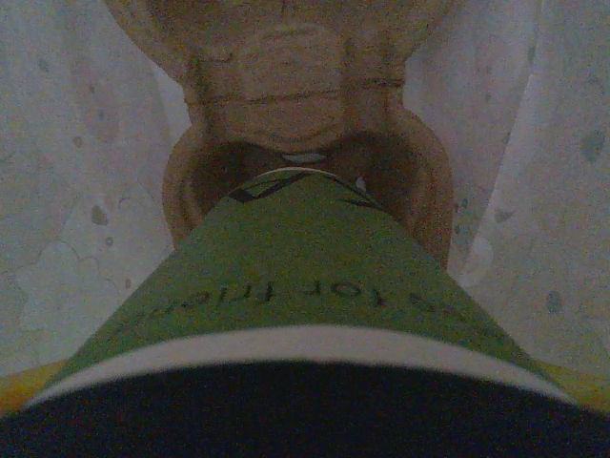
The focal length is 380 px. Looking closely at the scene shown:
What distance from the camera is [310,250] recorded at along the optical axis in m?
0.069

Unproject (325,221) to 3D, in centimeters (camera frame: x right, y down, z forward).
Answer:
(0.5, -0.2, 8.2)

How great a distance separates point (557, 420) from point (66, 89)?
0.197m

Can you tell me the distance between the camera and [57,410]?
45 mm

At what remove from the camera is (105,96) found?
0.163 metres

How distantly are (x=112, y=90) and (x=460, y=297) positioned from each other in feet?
0.533

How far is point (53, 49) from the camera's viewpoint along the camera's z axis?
15.4 centimetres

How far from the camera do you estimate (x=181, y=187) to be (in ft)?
0.467

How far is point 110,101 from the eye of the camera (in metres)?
0.164

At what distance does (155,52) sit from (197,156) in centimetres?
3.6

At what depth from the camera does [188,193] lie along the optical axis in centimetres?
14.5

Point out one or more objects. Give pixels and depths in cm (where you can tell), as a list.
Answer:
- round black plastic lid (286,415): 4.2 cm
- small green-and-cream paper cup (305,286): 5.8 cm
- brown moulded-pulp cup carrier (305,105)

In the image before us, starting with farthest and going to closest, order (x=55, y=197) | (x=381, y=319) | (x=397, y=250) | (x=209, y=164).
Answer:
(x=55, y=197), (x=209, y=164), (x=397, y=250), (x=381, y=319)

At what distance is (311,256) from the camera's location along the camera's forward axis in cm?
6.7

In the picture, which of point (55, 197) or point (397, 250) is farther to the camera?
point (55, 197)

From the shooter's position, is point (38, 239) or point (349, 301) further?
point (38, 239)

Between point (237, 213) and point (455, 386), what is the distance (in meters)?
0.062

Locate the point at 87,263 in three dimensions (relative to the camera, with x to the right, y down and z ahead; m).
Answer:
(-0.118, 0.019, 0.204)
